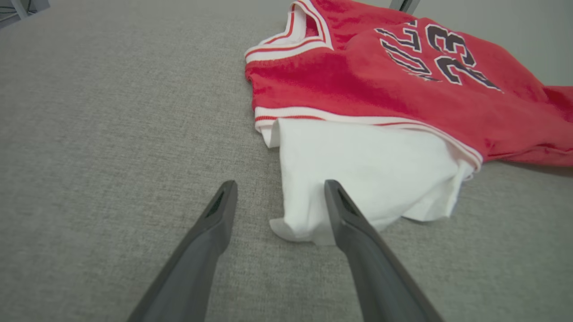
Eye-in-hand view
I want to know how far the point at column 272, row 135 is from the point at column 314, row 234.
[A] 101 millimetres [B] 62 millimetres
[B]

Out of the point at column 272, row 135 and the point at column 189, row 205, which is closer in?
[A] the point at column 189, row 205 [B] the point at column 272, row 135
[A]

Is the camera more than 90 millimetres away from the point at column 223, row 38?
[A] Yes [B] No
[A]

